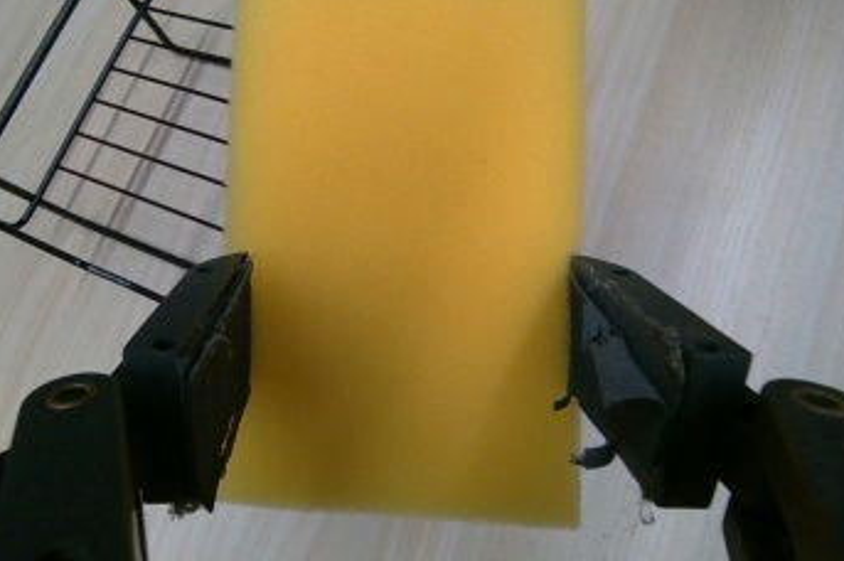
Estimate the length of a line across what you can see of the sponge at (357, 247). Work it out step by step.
True size ≈ 6.2 cm
Opposite edges: (232, 246), (574, 249)
Apparent size = √((574 - 232)² + (249 - 246)²) = 342 px
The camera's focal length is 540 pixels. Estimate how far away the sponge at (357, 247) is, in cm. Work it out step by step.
Depth = focal length × true size / apparent size = 540 × 6.2 / 342 = 9.8 cm
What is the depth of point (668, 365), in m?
0.068
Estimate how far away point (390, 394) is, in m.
0.094
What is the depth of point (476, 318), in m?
0.095
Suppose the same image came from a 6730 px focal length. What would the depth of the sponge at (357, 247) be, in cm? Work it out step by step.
Depth = focal length × true size / apparent size = 6730 × 6.2 / 342 = 122.0 cm
